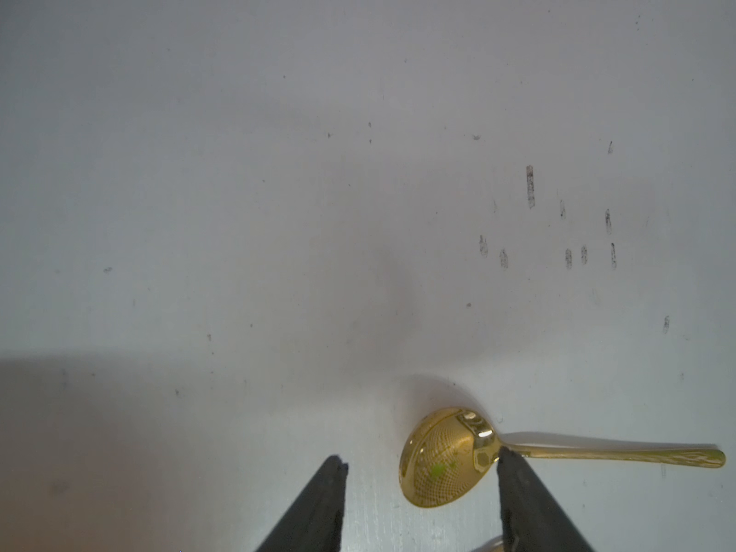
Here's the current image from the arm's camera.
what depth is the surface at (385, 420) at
About 14.5 cm.
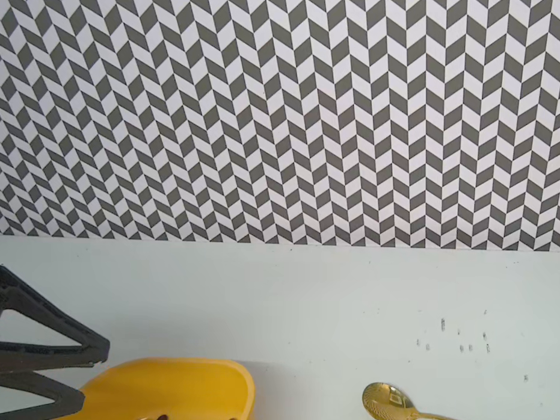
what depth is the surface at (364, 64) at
About 53.1 cm.
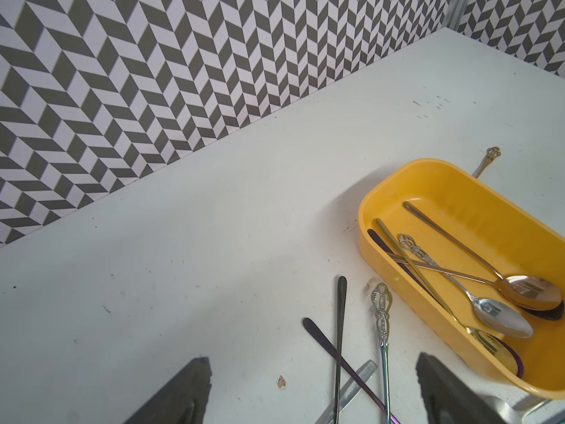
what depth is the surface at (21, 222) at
About 39.4 cm.
